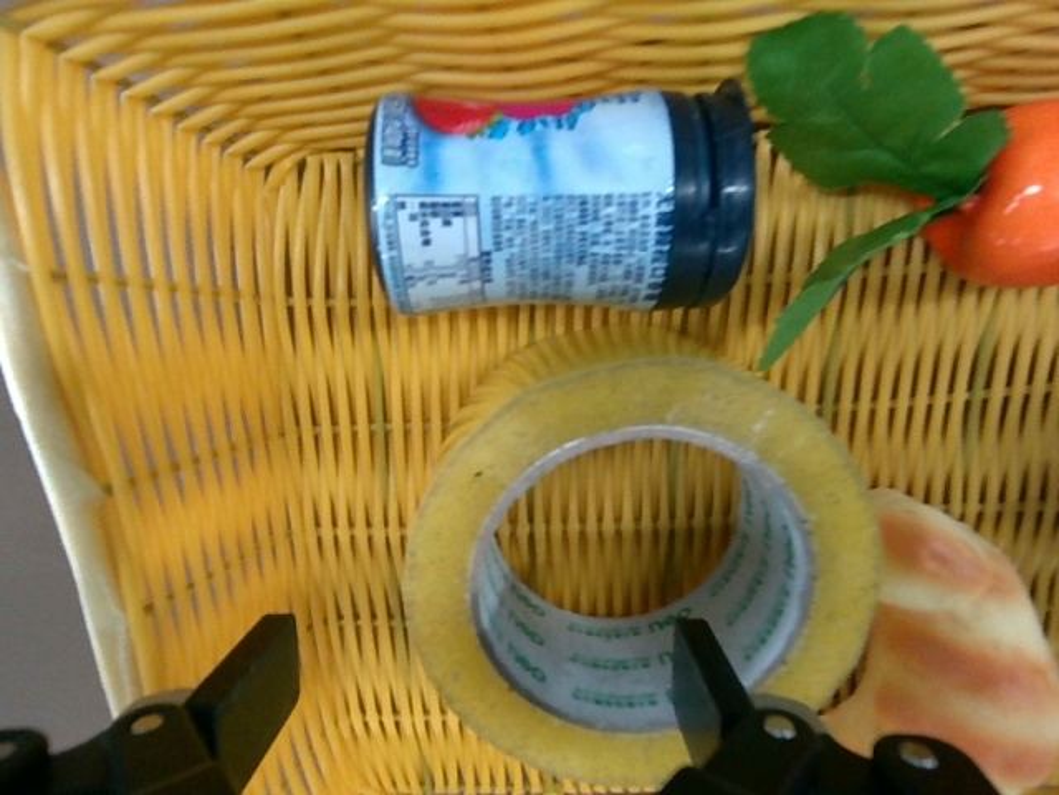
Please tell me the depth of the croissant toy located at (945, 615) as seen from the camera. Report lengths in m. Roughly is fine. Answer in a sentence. The distance between the lens and the croissant toy located at (945, 615) is 0.17 m.
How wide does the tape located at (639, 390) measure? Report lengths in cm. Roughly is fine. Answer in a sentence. The tape located at (639, 390) measures 11 cm across.
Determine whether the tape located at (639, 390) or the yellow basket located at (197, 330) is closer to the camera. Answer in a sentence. Of the tape located at (639, 390) and the yellow basket located at (197, 330), the camera is closer to the tape.
